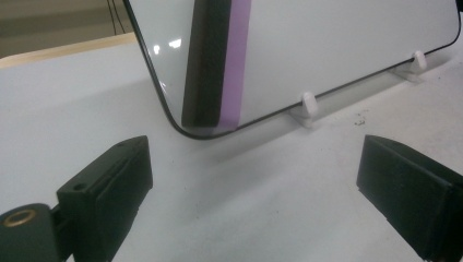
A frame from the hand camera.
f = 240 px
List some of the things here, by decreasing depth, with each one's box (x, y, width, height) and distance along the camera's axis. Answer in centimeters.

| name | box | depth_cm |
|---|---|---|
| white plastic hook | [390, 50, 37, 33] | 28.7 |
| white plastic hook | [289, 92, 30, 36] | 22.2 |
| white board | [126, 0, 334, 138] | 21.4 |

